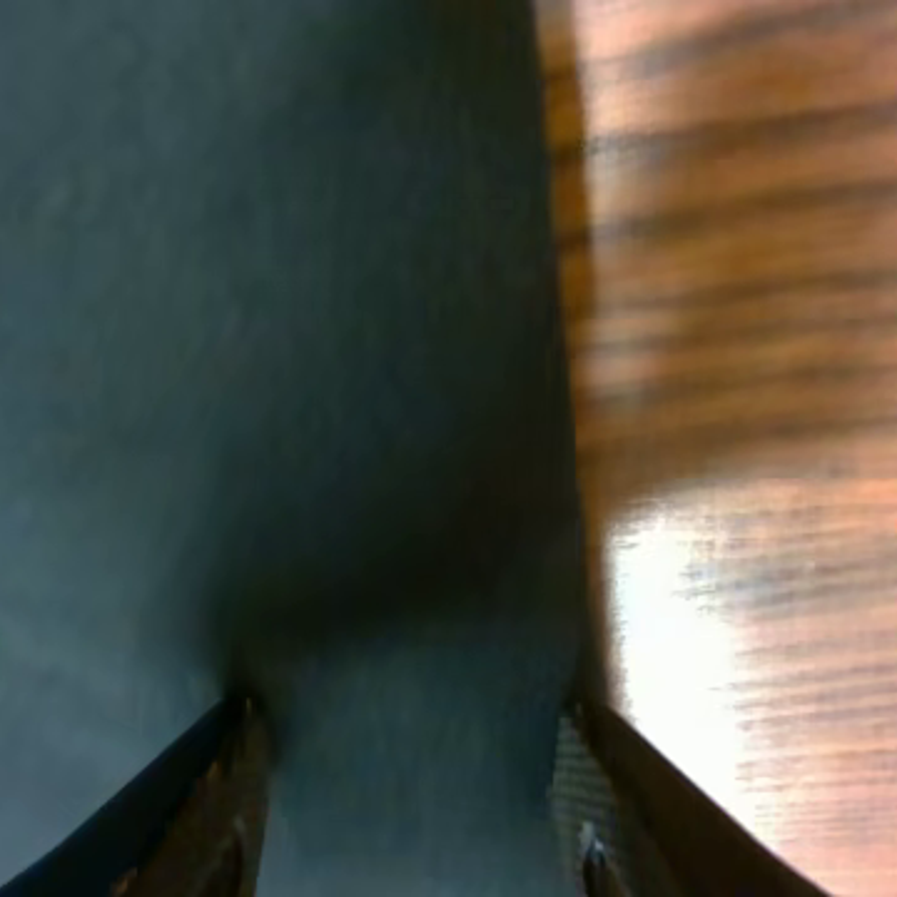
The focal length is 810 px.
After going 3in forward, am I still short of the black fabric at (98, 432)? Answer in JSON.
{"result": false}

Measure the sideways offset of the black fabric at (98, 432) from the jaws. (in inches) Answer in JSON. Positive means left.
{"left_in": 1.6}

